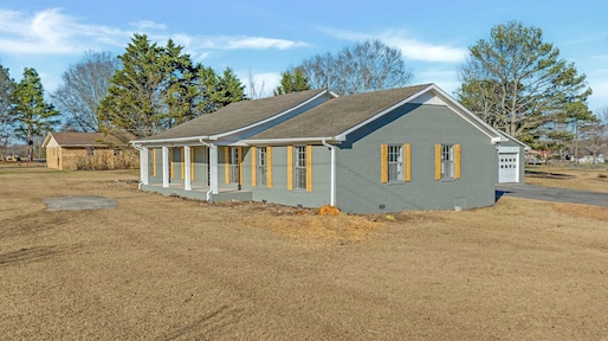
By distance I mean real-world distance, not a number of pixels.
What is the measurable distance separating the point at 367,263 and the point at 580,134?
50765 mm

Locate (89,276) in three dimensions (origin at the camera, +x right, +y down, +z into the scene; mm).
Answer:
(-3499, 1724, 7624)

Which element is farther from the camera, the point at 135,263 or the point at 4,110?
the point at 4,110

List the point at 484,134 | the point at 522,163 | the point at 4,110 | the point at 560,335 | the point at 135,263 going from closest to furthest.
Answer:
1. the point at 560,335
2. the point at 135,263
3. the point at 484,134
4. the point at 522,163
5. the point at 4,110

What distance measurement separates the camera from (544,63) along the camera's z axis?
35.4m

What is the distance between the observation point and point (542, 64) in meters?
35.5

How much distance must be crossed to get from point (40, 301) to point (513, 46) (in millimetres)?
37808

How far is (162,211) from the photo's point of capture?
51.8ft

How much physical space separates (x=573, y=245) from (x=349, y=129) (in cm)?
702

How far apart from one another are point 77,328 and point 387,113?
12.3m

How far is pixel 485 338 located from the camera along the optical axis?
5.11 metres

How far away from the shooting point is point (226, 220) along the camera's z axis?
1370cm

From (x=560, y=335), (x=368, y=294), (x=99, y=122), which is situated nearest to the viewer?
(x=560, y=335)

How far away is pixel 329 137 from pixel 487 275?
770 centimetres

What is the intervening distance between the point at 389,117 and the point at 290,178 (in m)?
4.13

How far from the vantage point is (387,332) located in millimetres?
5280

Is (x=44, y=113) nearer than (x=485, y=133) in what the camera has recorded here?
No

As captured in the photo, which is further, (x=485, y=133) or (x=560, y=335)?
(x=485, y=133)

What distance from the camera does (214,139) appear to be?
710 inches

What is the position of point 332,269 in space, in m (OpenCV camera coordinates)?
(0.52, 1.76, 8.24)

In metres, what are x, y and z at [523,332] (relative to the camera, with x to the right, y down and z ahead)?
(2.52, 1.85, 5.28)

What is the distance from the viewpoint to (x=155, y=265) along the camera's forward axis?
27.4ft

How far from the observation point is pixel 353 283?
732cm
